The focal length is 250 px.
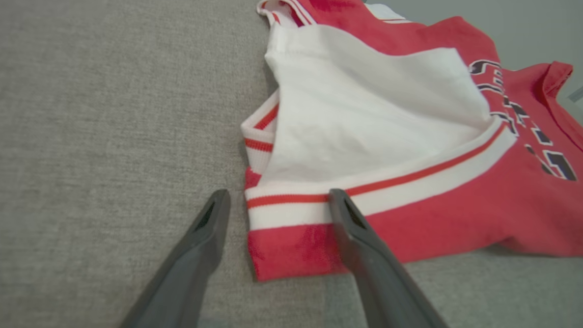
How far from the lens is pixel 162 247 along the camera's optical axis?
0.267ft

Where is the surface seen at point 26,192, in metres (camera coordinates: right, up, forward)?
(-0.088, -0.009, 0.076)

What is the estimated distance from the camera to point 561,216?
0.137 meters

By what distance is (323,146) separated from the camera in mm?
106

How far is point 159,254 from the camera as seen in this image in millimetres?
80

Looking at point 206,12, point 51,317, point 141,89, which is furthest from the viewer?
point 206,12

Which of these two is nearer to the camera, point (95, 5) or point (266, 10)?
point (95, 5)

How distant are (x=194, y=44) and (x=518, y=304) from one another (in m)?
0.231

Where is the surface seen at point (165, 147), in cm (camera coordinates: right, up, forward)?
(-5.2, 0.7, 10.2)

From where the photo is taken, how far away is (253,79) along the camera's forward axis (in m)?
0.144

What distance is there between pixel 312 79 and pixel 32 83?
0.409ft

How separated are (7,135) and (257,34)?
5.63 inches

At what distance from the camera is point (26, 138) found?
8.5 centimetres

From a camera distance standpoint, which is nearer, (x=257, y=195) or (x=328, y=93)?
(x=257, y=195)

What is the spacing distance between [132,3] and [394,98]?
0.168m

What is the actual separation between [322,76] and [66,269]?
0.136 metres

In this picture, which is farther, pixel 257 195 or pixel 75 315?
pixel 257 195

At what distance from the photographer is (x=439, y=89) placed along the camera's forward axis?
144mm

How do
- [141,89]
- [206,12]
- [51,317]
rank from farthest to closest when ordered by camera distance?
[206,12] → [141,89] → [51,317]

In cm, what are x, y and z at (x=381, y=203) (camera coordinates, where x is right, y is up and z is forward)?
(3.9, -1.8, 11.0)

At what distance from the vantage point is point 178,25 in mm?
151

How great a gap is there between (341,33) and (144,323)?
16.4 cm

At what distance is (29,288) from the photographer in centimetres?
6.3
